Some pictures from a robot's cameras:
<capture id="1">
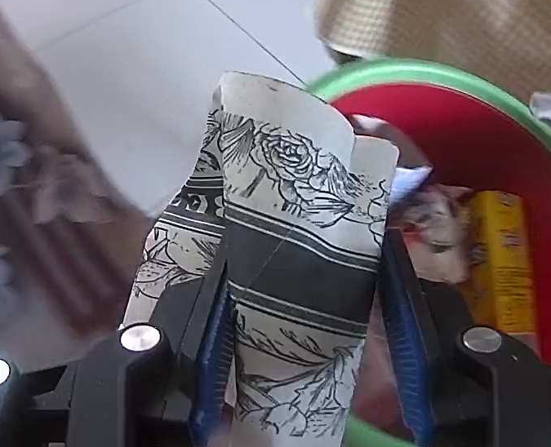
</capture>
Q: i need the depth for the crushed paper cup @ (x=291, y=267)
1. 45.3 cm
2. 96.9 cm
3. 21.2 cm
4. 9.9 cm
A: 4
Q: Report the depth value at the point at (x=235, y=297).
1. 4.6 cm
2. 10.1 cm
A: 2
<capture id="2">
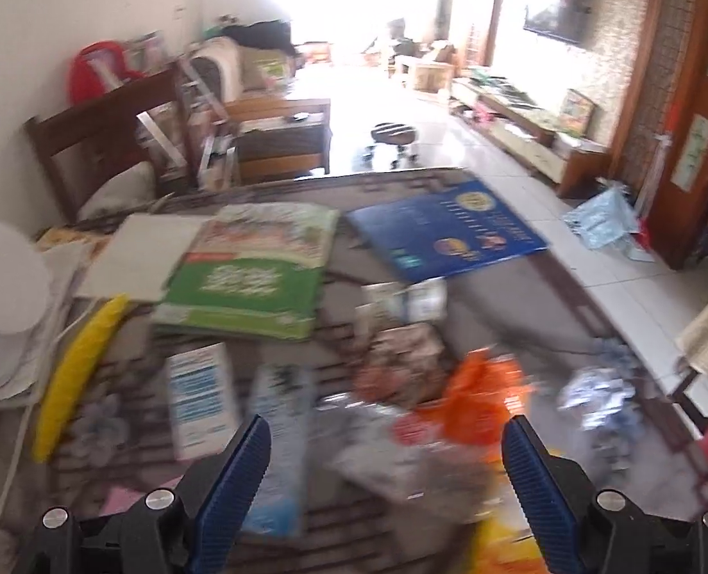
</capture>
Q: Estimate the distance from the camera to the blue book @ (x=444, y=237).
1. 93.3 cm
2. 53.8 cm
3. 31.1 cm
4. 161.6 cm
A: 2
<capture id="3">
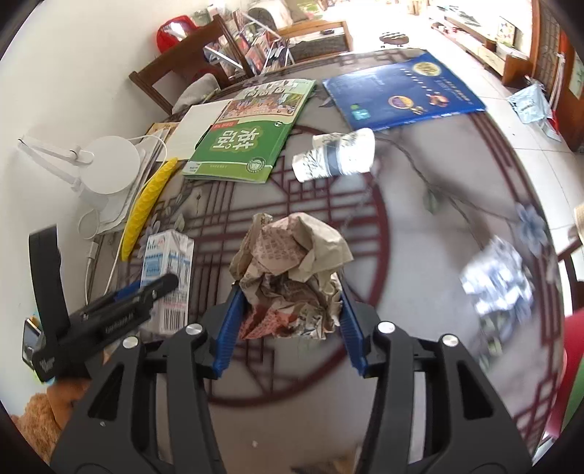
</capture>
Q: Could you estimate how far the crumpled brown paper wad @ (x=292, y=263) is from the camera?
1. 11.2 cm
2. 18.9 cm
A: 1
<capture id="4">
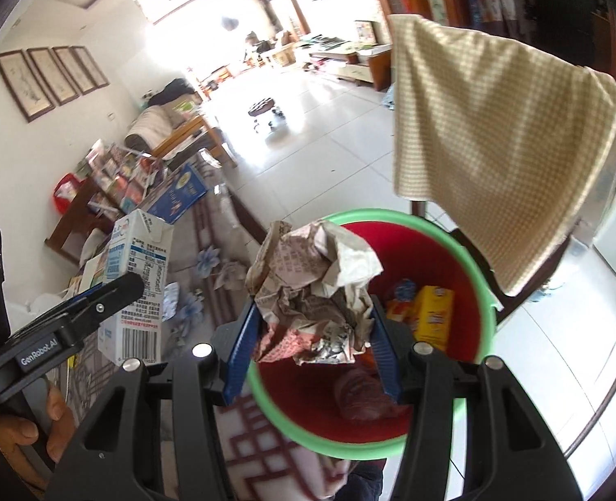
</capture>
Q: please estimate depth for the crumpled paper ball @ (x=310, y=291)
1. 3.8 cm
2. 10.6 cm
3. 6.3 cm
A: 2
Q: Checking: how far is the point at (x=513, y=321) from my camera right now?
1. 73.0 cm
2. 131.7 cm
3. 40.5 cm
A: 1
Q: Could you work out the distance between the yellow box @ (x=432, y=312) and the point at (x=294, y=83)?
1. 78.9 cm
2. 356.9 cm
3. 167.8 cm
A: 2
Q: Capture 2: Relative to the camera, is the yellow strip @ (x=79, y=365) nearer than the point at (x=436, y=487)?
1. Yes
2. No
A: 2
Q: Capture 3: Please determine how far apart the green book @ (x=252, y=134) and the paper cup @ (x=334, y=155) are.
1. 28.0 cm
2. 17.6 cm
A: 2
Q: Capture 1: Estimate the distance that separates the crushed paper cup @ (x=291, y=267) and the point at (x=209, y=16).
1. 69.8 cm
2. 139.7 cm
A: 2
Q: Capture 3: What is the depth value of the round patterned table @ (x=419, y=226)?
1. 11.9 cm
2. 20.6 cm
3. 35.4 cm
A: 2
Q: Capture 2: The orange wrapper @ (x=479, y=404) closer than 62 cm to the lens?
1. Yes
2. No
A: 1
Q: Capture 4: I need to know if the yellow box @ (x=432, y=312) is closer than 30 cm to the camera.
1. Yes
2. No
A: 1
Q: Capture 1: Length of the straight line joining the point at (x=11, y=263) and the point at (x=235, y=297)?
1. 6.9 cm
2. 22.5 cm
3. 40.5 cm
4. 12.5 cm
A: 2
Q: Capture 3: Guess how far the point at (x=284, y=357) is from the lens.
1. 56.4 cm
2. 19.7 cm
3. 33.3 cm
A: 2
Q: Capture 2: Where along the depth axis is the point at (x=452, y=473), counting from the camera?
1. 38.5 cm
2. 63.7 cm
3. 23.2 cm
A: 3
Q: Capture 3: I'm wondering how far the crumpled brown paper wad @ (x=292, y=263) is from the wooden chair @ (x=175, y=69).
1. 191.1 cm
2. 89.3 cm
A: 2
